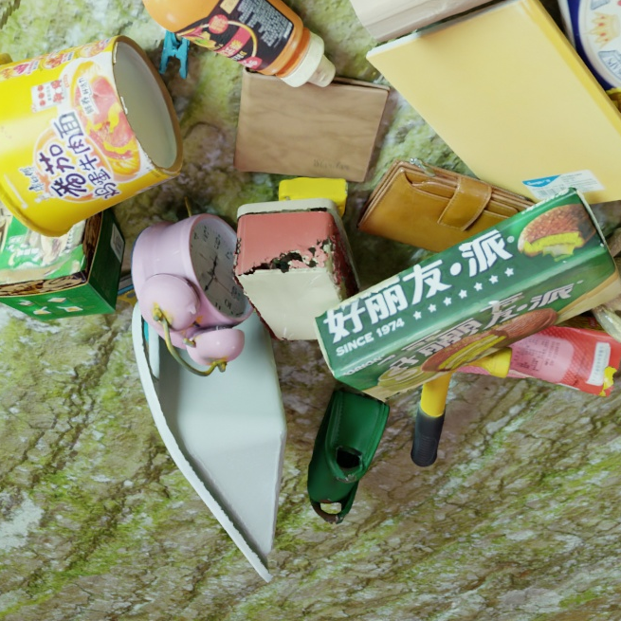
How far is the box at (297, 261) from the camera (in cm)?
76.0
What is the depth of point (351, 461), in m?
0.946
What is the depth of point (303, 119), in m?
0.687
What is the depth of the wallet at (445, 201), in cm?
73.4
